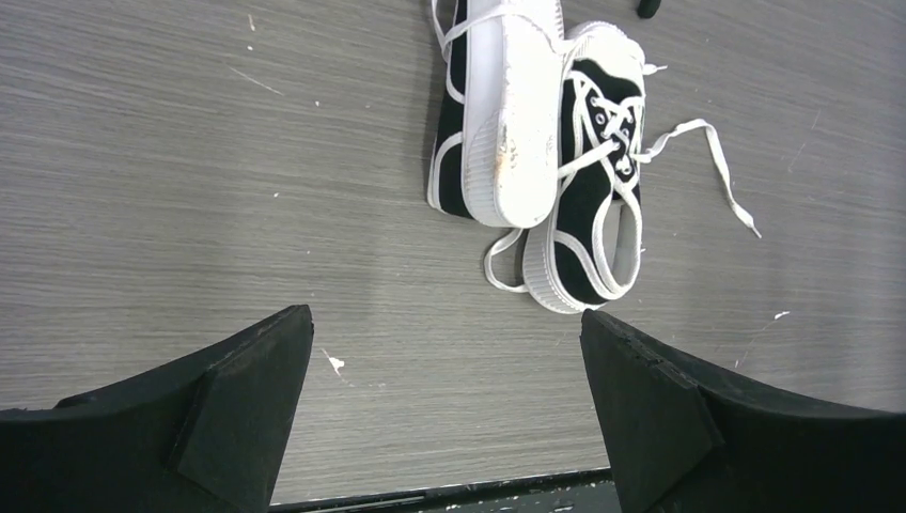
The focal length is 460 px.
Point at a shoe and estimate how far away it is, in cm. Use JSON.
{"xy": [491, 176], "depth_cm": 29.7}
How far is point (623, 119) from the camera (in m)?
0.378
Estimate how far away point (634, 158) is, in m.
0.366
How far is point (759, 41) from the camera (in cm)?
51.1
